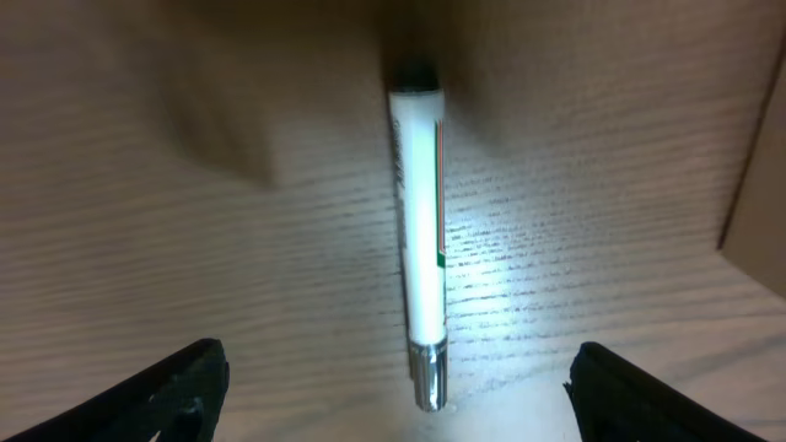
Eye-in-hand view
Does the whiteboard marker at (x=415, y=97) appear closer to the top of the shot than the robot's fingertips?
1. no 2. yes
2. yes
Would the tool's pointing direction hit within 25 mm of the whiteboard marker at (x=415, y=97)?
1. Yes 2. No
2. No
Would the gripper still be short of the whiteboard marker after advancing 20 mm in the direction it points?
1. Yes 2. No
1. Yes
